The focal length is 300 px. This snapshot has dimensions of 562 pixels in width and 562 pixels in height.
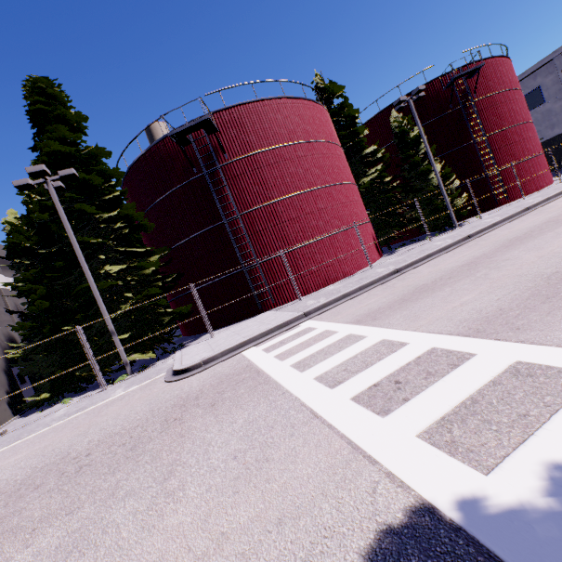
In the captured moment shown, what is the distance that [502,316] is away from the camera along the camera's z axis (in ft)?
17.6

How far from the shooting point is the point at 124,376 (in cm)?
1408

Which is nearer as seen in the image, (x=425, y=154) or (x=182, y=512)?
(x=182, y=512)

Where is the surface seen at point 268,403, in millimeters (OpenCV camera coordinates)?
(-228, 2333, 5676)

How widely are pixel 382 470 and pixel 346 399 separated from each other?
1627 mm

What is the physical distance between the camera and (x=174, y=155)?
18.2 m

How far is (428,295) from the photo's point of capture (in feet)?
27.6

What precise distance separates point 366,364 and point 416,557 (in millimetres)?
3567

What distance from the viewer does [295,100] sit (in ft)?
63.9

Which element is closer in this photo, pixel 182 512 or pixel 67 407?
pixel 182 512

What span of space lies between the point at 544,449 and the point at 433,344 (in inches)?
112

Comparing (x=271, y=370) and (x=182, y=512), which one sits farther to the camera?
(x=271, y=370)

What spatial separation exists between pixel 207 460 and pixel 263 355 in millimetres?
4677

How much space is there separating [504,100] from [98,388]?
36.8 m

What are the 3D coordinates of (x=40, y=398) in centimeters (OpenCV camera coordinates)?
(-1201, 589, 1506)

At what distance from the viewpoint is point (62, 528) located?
14.3ft

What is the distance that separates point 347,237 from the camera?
19.9 m

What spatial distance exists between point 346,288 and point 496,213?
14.7m

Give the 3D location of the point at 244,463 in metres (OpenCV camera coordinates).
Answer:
(-0.50, 2.51, 4.11)

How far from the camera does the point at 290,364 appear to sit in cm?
737

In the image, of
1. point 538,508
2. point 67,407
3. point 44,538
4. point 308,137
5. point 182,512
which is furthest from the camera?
point 308,137

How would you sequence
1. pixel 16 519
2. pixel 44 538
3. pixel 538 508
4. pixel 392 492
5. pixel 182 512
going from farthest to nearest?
pixel 16 519 → pixel 44 538 → pixel 182 512 → pixel 392 492 → pixel 538 508

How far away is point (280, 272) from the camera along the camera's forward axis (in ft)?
59.4
